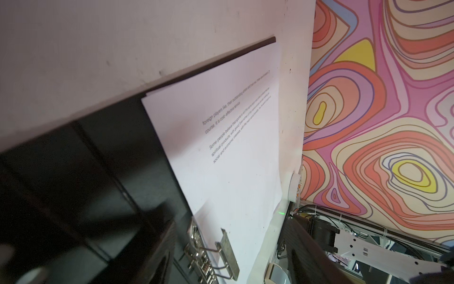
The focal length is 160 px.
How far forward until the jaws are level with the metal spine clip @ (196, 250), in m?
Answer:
0.017 meters
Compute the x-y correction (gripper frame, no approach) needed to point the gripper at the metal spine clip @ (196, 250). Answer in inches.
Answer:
Left: 1.0 inches, down: 1.8 inches
